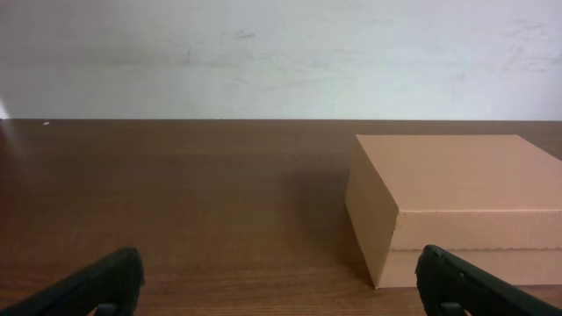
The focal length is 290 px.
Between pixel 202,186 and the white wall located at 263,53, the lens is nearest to pixel 202,186.
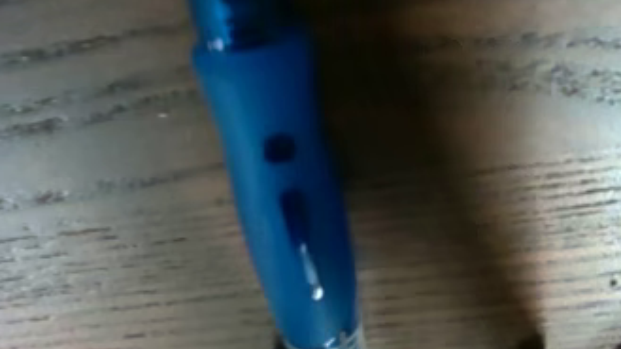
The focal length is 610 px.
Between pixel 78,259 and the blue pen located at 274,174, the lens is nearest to the blue pen located at 274,174.
